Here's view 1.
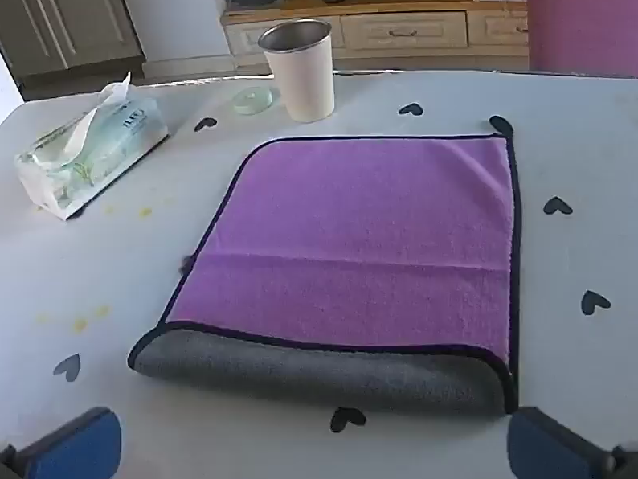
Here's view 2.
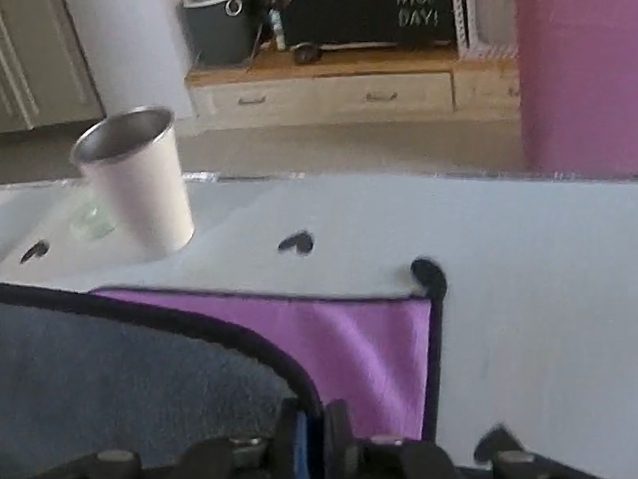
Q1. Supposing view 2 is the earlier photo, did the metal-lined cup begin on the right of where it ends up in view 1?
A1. no

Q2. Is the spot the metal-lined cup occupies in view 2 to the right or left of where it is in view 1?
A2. left

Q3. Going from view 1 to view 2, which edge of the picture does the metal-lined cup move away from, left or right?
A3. right

